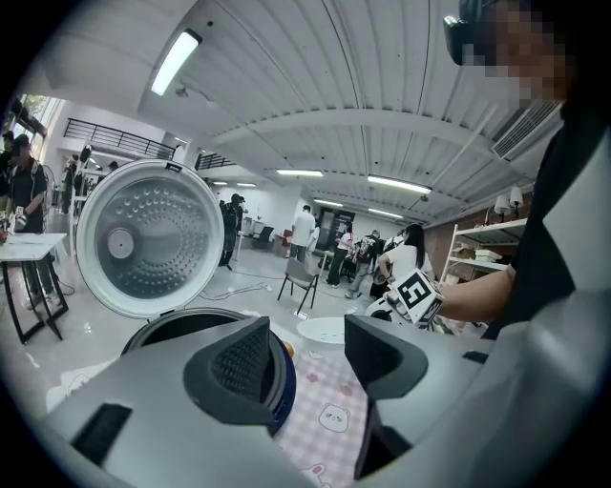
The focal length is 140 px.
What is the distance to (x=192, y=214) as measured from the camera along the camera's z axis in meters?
0.238

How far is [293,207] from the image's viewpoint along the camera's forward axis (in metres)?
4.642

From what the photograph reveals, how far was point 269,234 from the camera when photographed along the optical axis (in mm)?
4893

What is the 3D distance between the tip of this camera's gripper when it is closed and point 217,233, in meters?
0.288

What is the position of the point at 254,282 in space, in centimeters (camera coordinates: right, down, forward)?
(-94.7, 67.4, 266.0)

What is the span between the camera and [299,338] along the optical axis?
53.2 cm

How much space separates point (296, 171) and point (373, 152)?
5.617 ft

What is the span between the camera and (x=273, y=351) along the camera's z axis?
212mm

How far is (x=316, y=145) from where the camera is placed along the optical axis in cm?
250.9

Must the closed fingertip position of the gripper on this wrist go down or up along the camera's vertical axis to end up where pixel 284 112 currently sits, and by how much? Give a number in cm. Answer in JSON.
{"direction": "up", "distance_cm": 216.2}

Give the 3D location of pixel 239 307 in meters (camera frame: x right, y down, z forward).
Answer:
(-0.891, 0.827, 1.821)

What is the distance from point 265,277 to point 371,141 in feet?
10.710

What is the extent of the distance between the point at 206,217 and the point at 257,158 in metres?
4.200

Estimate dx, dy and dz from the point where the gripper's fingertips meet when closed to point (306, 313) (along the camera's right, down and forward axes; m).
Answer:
(0.039, 0.976, 2.046)

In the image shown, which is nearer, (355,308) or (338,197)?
(355,308)

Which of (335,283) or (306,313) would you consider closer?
(306,313)

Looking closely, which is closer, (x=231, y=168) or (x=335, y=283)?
(x=335, y=283)

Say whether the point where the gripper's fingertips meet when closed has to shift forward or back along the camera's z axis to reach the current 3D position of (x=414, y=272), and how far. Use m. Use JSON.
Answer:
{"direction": "forward", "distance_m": 0.127}

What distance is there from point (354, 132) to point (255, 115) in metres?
1.670

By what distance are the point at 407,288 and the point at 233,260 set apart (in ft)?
12.196

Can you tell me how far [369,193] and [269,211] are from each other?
3.302 metres

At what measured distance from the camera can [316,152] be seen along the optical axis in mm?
2772

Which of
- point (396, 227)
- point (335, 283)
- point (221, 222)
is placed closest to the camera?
point (221, 222)

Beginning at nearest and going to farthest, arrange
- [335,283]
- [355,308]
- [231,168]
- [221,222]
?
[221,222] < [355,308] < [335,283] < [231,168]

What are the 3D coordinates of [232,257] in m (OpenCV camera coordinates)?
(-1.804, 0.261, 3.447)

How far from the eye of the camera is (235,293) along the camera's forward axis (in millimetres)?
2113

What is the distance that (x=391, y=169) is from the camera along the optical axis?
8.344 ft
